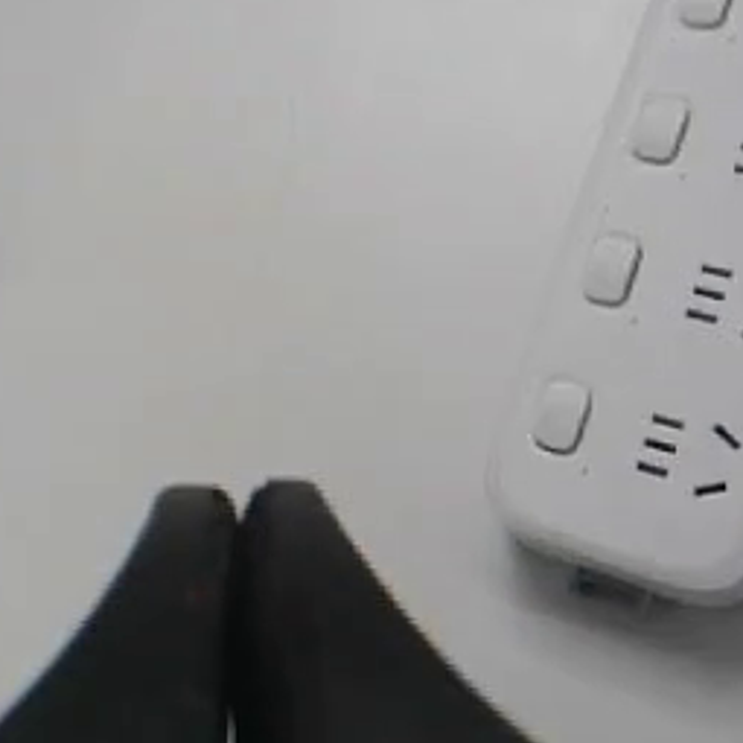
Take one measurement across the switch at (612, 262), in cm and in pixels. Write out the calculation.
Physical size ≈ 2.0 cm
Edges: (599, 304), (622, 235)
Apparent size = sqrt((622 - 599)^2 + (304 - 235)^2) = 73 px
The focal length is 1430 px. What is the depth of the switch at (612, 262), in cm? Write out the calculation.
Distance from the camera = focal length * physical size / apparent size = 1430 * 2.0 / 73 = 39.2 cm
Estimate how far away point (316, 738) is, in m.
0.077
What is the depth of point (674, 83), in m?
0.395
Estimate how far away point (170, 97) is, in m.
0.498
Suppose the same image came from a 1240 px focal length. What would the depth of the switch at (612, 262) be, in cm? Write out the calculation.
Distance from the camera = focal length * physical size / apparent size = 1240 * 2.0 / 73 = 34.0 cm
